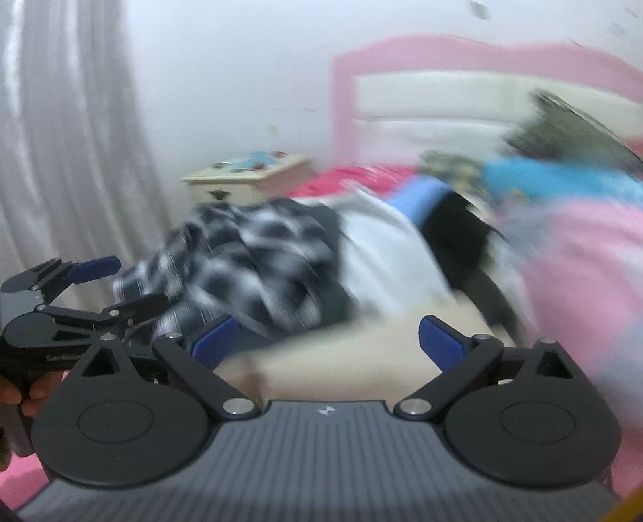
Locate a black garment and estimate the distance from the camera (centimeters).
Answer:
(454, 241), 35.2 centimeters

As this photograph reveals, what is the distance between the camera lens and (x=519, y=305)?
26.6 cm

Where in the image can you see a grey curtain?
[68, 141]

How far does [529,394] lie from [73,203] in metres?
1.584

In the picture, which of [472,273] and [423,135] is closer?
[472,273]

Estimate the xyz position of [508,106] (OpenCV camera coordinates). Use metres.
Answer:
(0.622, -0.554, 0.785)

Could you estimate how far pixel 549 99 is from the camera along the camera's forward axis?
26.36 inches

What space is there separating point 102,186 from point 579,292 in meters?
1.633

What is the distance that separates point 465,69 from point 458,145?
0.302 m

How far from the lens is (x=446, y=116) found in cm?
93.5

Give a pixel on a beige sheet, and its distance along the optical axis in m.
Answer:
(346, 357), 0.259 m

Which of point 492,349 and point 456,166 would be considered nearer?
point 492,349

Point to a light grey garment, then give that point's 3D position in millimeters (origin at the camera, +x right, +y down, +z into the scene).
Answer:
(386,249), at (67, -20, 341)

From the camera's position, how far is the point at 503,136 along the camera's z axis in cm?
84.0

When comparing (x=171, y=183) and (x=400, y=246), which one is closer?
(x=400, y=246)

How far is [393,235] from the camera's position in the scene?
351 mm

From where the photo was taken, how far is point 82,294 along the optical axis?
1066 millimetres

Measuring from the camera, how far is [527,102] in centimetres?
73.9

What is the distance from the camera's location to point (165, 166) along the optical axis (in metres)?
1.501

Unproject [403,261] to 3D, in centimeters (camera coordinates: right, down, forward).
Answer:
(8.4, -0.7, 32.9)

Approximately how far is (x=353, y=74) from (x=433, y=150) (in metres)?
0.472
